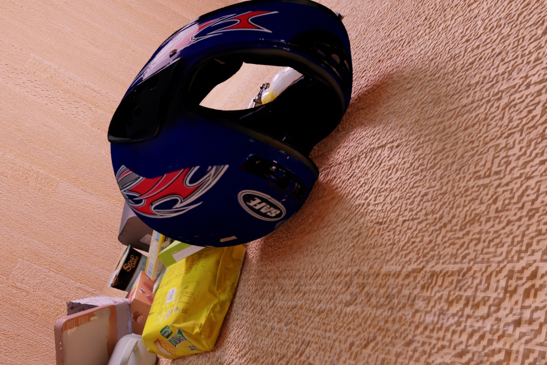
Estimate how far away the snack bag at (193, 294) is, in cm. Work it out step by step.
Opposite edges: (210, 247), (171, 359)
Real size ≈ 18.3 cm
Size in pixels = √((210 - 171)² + (359 - 247)²) = 119 px
Focal length ≈ 460 px
Depth = focal length × real size / size in pixels = 460 × 18.3 / 119 = 70.7 cm
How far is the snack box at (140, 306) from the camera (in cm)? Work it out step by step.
Opposite edges: (149, 278), (131, 332)
Real size ≈ 12.4 cm
Size in pixels = √((149 - 131)² + (332 - 278)²) = 57 px
Depth = focal length × real size / size in pixels = 460 × 12.4 / 57 = 100.1 cm
